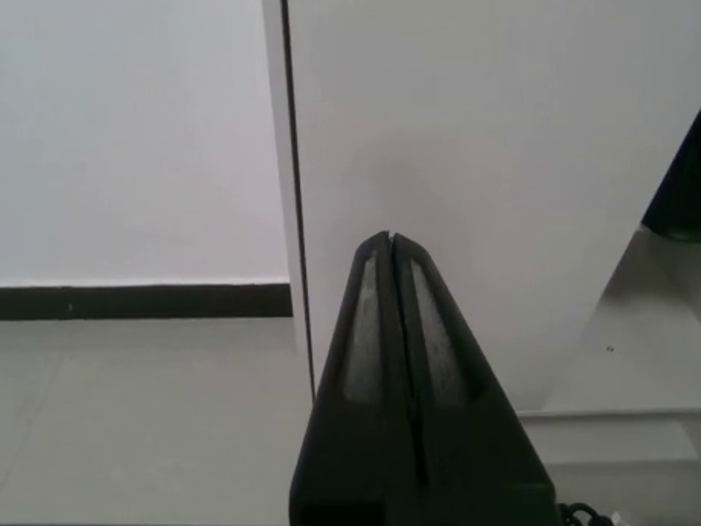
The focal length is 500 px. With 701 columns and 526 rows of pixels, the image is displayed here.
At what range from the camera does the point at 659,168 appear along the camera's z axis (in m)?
0.36

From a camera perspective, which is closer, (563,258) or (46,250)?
(563,258)

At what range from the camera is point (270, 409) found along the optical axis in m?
0.77

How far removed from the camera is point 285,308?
87.5 cm

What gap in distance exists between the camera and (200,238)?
0.78 meters

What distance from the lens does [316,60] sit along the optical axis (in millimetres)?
297

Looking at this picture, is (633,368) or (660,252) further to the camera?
(660,252)

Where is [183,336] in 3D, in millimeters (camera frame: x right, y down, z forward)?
(-292, 127, 861)

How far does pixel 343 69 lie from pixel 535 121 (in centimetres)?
13.3

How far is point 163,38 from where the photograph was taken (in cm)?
58.3

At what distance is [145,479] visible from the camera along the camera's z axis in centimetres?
69.4

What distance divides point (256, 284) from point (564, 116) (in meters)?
0.61

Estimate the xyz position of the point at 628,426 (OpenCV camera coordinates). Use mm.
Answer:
(405, 238, 721)

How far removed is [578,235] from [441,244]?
112 mm

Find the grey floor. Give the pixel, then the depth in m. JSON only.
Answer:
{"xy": [64, 418], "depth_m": 0.756}

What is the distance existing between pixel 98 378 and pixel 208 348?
179 mm

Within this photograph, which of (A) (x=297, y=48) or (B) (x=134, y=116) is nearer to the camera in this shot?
(A) (x=297, y=48)

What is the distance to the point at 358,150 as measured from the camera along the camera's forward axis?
0.34m
